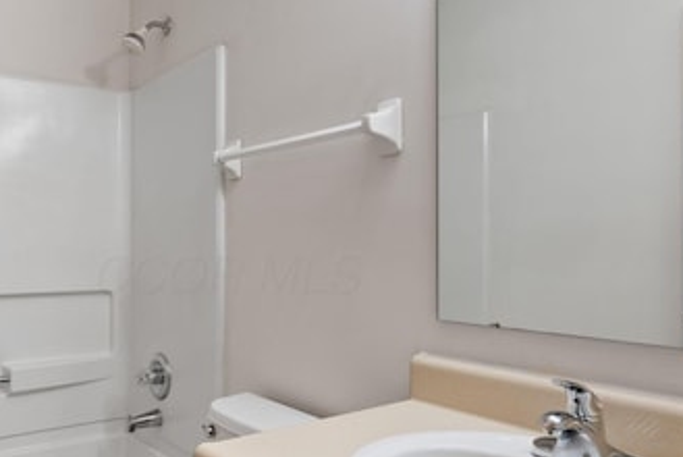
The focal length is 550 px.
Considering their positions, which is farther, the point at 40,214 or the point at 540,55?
the point at 40,214

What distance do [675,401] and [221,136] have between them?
4.52 ft

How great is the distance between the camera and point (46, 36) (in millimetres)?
2103

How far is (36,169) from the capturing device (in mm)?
2013

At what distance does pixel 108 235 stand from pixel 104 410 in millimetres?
744

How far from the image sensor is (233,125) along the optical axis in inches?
69.8

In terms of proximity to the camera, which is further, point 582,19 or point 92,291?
point 92,291

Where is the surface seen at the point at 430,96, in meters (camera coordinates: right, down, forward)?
(0.17, -0.28, 1.28)

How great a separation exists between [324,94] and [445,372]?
2.53 feet

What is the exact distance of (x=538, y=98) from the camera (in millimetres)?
1131

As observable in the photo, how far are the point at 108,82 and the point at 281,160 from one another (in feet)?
3.77

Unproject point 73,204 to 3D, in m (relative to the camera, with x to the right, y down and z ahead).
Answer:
(-1.10, -0.10, 2.11)

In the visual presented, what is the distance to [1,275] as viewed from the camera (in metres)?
1.89

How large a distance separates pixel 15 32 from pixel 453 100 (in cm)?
176

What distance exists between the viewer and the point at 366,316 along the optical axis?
1373mm

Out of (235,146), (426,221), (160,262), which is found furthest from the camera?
(160,262)

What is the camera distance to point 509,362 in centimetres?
112

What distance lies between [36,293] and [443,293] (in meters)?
1.60

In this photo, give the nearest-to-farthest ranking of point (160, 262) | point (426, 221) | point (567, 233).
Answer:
point (567, 233)
point (426, 221)
point (160, 262)

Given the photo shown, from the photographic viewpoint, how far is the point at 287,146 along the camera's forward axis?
1496mm

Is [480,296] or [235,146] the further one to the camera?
[235,146]

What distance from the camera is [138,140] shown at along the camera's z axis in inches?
88.6

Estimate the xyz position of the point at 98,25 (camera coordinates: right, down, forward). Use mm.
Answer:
(-1044, -865, 2267)
